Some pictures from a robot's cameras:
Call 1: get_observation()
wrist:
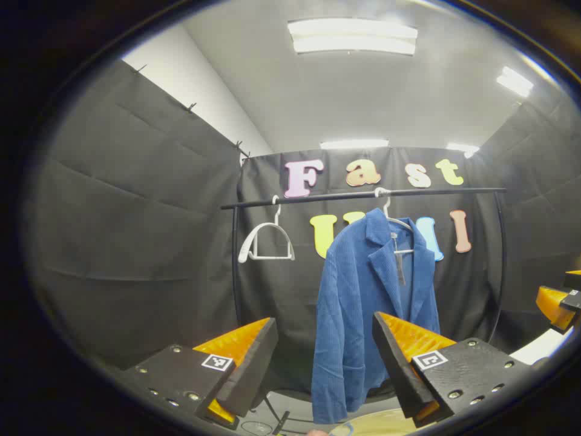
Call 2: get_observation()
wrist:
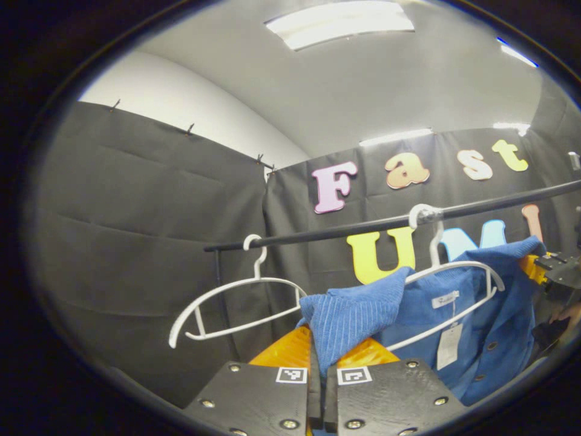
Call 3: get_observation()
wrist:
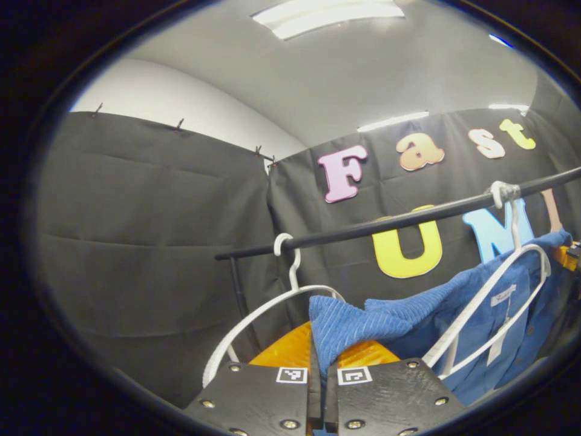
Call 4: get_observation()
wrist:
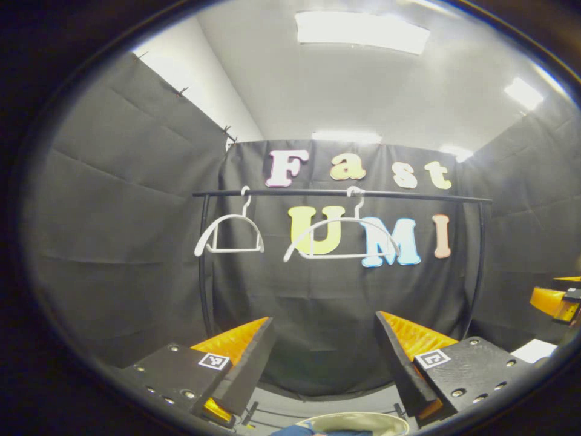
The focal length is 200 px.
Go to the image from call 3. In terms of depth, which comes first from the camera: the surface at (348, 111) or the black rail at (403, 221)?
black rail at (403, 221)

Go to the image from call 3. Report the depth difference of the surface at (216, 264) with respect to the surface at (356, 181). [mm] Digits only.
-130

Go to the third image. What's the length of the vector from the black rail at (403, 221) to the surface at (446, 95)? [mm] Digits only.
2811

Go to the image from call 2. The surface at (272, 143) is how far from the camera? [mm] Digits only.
2141

